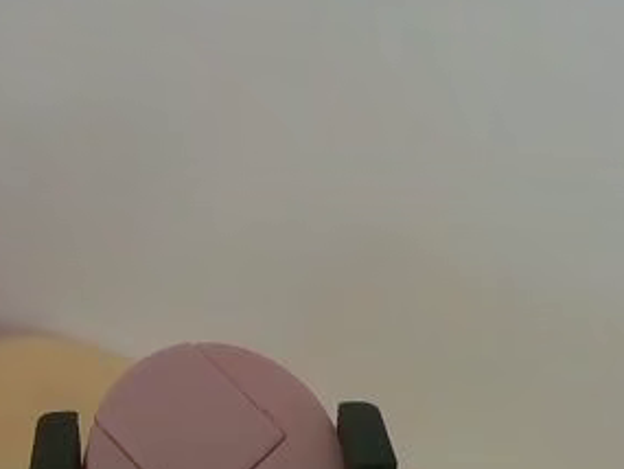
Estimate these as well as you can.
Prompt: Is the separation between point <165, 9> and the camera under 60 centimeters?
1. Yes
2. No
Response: 1.

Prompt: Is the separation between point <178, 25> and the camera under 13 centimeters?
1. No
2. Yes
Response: 1.

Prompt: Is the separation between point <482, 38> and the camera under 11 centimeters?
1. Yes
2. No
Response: 2.

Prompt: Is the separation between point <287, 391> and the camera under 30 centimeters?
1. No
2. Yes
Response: 2.

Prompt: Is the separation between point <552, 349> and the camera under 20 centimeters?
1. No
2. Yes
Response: 1.

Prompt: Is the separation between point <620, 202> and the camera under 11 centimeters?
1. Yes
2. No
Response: 2.

